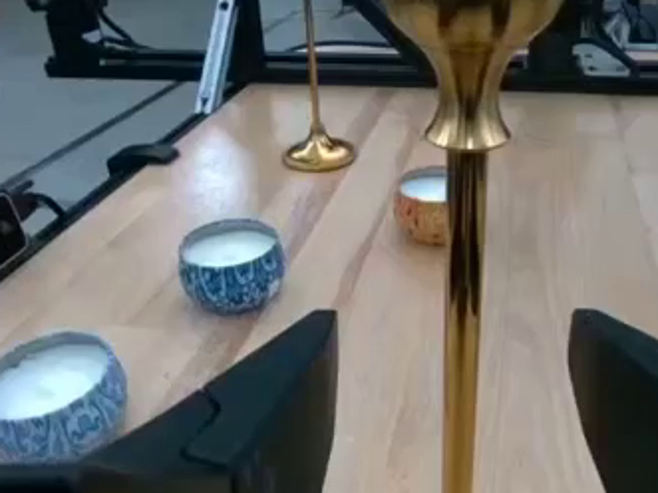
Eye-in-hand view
Prompt: how far is the blue-patterned candle tin at (233, 289) in front of gripper along the direction its pointing
Give it in centimetres. Digits only.
Response: 23.5

Prompt: From the jaws, how far left or right is the blue-patterned candle tin at (233, 289)? Give it in centimetres. Digits only. Use signs: + is right.
Response: -10.0

